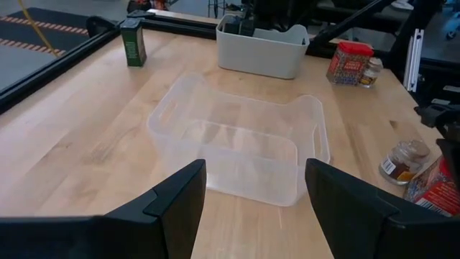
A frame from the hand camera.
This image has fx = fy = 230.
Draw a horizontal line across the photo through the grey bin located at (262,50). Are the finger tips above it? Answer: no
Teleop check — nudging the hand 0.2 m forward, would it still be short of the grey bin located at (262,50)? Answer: yes
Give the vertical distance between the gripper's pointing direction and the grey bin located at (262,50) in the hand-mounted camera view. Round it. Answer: 0.05 m up
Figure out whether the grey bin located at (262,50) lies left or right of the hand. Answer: right
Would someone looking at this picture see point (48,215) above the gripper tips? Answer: no
